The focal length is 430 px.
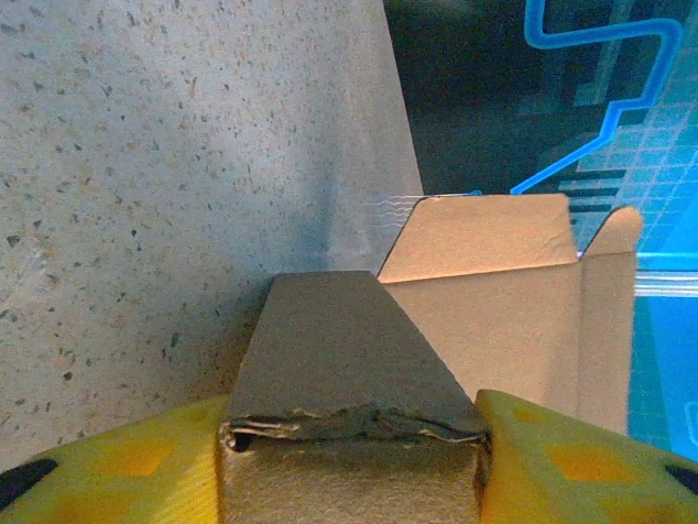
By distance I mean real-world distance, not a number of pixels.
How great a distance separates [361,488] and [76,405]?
87mm

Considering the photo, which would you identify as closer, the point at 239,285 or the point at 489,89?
the point at 239,285

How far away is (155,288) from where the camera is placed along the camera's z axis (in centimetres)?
14.4

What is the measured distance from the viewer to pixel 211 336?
0.572 feet

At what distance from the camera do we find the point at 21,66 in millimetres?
102

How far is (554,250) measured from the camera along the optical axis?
0.872 feet

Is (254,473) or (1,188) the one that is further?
(1,188)

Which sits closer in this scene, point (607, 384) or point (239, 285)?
point (239, 285)

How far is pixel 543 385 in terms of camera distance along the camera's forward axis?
0.912ft

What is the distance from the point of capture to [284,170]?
0.768ft

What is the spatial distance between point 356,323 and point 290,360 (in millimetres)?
39

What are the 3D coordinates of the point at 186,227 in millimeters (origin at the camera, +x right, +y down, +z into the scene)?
(-60, -13, 158)

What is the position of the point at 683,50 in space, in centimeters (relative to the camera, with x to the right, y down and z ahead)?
(34.6, -22.0, 44.0)

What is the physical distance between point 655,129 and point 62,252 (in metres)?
0.645

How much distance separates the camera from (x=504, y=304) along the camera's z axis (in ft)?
0.858

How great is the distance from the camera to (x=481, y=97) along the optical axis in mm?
528

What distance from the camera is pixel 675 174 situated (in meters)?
0.596

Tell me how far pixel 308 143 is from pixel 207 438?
0.716 feet

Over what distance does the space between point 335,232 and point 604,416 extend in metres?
0.226

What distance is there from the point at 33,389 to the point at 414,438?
0.309 feet

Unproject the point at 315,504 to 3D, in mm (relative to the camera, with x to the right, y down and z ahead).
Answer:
(-6, 44, 77)

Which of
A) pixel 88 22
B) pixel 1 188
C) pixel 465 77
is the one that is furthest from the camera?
pixel 465 77

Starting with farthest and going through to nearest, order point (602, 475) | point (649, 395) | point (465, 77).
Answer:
1. point (649, 395)
2. point (465, 77)
3. point (602, 475)
